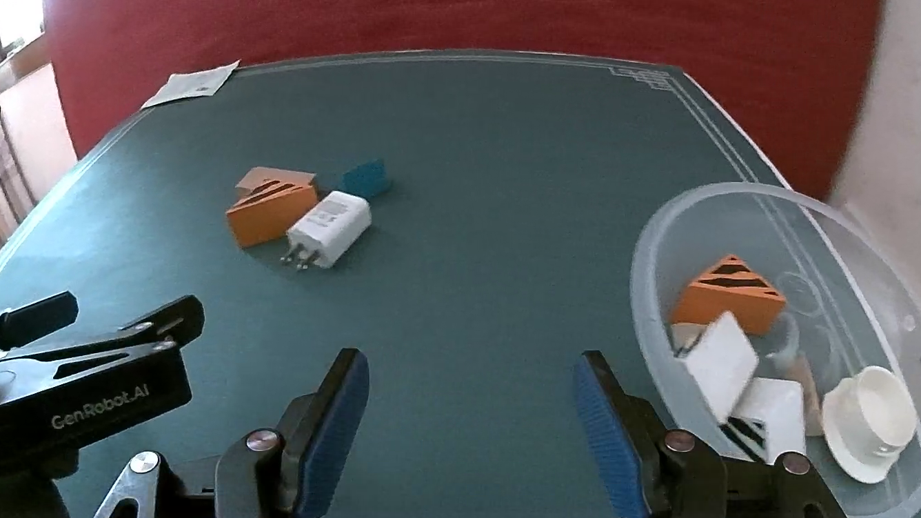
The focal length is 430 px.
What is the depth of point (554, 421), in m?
0.165
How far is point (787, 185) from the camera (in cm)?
29.5
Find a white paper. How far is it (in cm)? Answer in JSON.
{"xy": [200, 84], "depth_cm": 47.9}
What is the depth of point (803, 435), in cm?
12.7
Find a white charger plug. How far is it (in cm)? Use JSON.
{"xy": [338, 218], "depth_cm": 22.8}
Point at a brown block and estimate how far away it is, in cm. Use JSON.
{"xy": [733, 287], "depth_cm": 17.3}
